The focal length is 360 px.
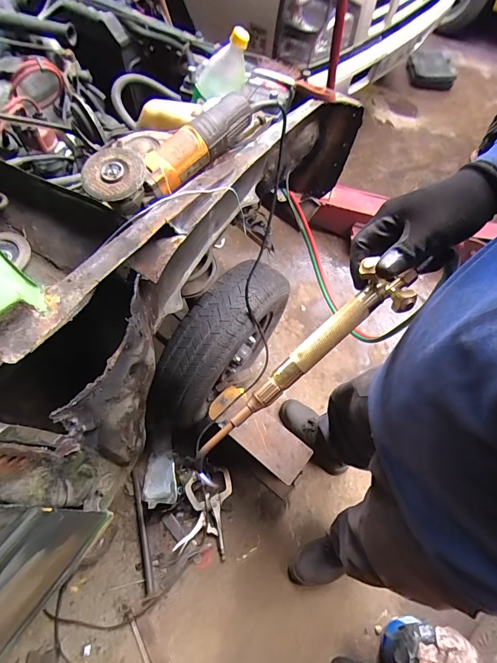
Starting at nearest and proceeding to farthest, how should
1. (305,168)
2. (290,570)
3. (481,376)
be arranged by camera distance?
(481,376) → (305,168) → (290,570)

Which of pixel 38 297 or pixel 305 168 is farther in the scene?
pixel 305 168

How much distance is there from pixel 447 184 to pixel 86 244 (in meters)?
0.477

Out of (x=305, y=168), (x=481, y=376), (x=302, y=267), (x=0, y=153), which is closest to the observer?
(x=481, y=376)

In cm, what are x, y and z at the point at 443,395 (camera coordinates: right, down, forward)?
(16.1, 5.3, 30.1)

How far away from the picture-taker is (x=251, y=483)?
4.176 feet

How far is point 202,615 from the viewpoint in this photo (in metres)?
1.070

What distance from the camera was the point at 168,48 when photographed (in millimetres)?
1086

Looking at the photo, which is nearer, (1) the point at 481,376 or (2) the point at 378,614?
(1) the point at 481,376

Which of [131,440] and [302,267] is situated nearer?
[131,440]

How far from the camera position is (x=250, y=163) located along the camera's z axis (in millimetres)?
643

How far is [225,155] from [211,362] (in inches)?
18.27

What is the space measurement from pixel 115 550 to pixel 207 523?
0.995 feet

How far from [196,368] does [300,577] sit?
0.763 metres

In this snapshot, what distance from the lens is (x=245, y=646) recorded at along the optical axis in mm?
1040

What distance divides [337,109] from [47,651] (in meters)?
1.636

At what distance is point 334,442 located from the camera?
107.4cm

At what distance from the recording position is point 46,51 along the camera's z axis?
0.900 meters

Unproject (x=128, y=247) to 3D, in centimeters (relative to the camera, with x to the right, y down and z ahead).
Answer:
(-15.5, -10.8, 46.9)

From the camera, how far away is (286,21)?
1687 mm

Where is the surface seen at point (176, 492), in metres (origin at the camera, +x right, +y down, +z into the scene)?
(-0.241, 0.542, 1.222)

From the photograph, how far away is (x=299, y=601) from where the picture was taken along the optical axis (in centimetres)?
110.2

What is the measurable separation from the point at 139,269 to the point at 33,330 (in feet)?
0.601
